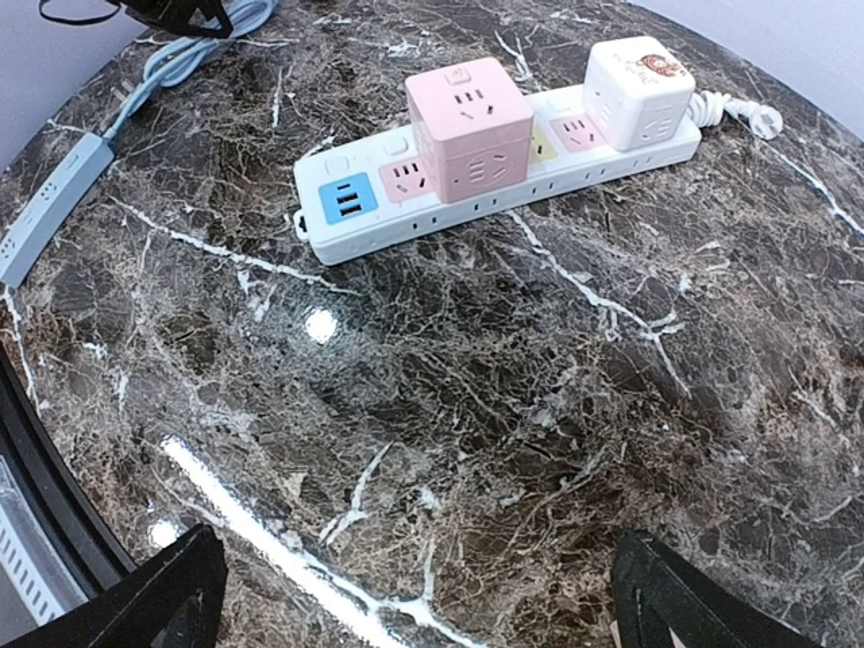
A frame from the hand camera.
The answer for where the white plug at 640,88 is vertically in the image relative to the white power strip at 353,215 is up.
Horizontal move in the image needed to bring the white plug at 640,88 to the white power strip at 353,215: left.
